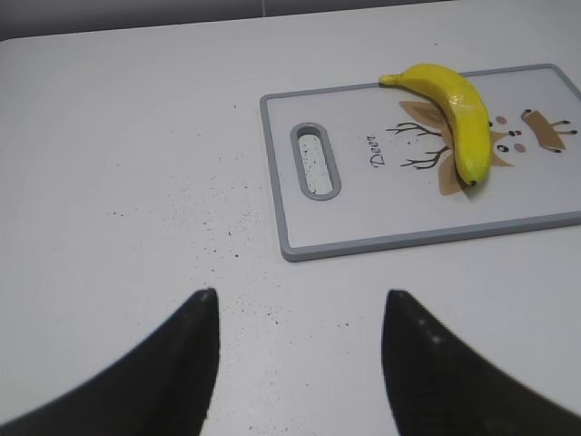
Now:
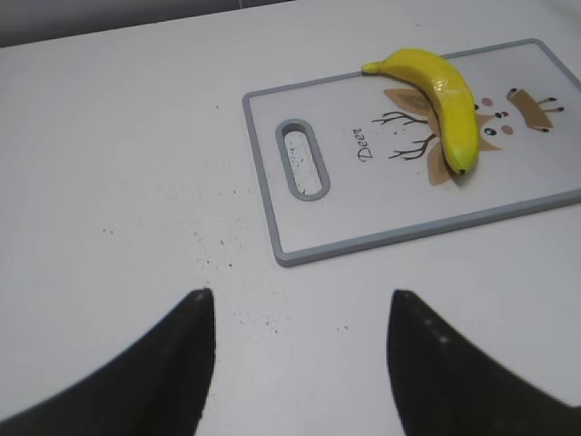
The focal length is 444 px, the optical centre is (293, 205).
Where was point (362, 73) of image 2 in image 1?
[379, 84]
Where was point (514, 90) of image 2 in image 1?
[528, 111]
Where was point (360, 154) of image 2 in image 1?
[373, 160]
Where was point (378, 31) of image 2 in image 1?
[397, 47]
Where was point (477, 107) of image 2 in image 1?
[491, 124]
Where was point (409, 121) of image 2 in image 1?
[423, 132]
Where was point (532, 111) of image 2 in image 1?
[545, 132]
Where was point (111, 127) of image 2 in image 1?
[130, 117]
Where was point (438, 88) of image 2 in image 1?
[454, 102]
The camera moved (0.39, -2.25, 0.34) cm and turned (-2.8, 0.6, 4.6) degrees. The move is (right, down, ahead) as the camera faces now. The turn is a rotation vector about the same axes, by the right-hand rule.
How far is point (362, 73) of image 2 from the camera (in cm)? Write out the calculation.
Same point in image 1: (379, 84)
Lens distortion: small
Corrected for the turn = (379, 84) rotated by (2.8, -0.6, -4.6) degrees = (364, 54)
Shift in y = 54 - 73 = -19 px
Pixels from centre = 54 - 205 = -151 px
Depth = (focal length * move down - pixels from centre * move ahead) / shift = (444 * (-2.25) - (-151) * 0.34) / (-19) = (-999 - (-51.34)) / (-19) = -947.66 / (-19) = 49.9 cm
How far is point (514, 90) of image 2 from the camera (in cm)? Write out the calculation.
Same point in image 1: (528, 111)
Lens distortion: small
Corrected for the turn = (528, 111) rotated by (2.8, -0.6, -4.6) degrees = (516, 70)
Shift in y = 70 - 90 = -20 px
Pixels from centre = 70 - 205 = -135 px
Depth = (focal length * move down - pixels from centre * move ahead) / shift = (444 * (-2.25) - (-135) * 0.34) / (-20) = (-999 - (-45.9)) / (-20) = -953.1 / (-20) = 47.7 cm
